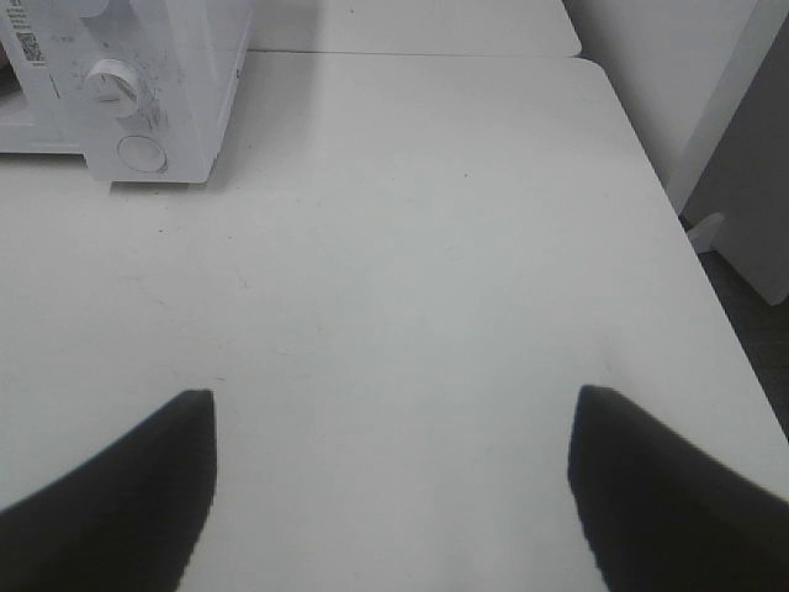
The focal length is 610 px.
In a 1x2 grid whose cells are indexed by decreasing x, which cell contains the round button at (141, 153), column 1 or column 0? column 1
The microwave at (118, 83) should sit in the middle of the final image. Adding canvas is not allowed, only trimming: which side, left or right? right
